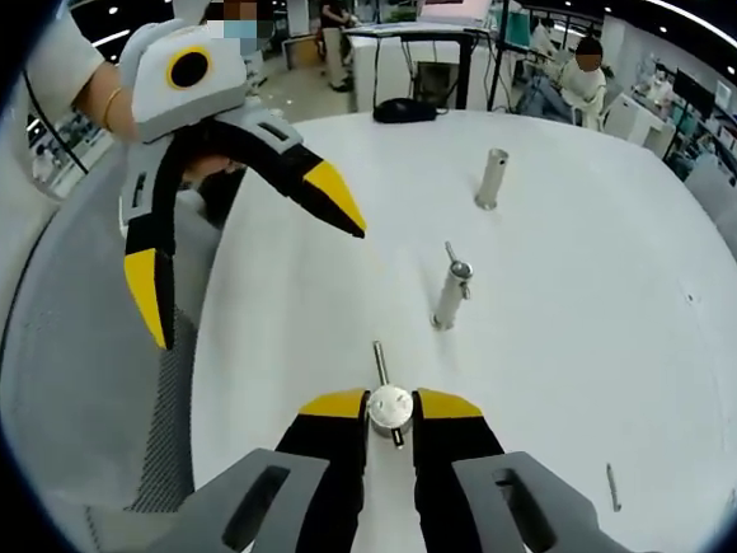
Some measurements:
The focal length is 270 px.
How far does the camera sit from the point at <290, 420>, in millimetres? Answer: 155
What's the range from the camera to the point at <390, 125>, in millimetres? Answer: 388
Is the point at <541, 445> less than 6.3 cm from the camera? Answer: No
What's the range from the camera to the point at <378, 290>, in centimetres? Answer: 21.0
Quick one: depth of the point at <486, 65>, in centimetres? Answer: 132.1
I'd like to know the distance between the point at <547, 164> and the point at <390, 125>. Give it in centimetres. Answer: 25.6
